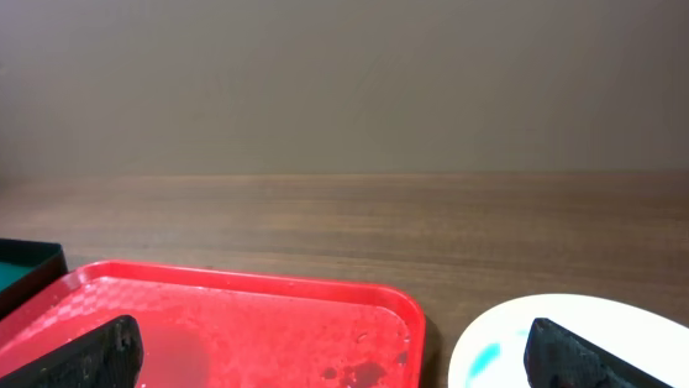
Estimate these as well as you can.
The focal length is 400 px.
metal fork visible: False.
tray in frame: True.
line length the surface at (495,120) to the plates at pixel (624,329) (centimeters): 33.5
